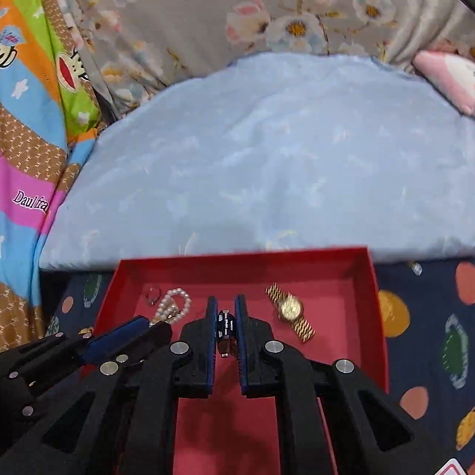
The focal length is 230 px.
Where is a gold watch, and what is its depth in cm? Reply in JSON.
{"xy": [291, 309], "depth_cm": 18.2}
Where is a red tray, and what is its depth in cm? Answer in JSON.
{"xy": [225, 434], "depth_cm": 14.0}
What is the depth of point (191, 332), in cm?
9.4
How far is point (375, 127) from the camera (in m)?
0.285
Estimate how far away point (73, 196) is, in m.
0.400
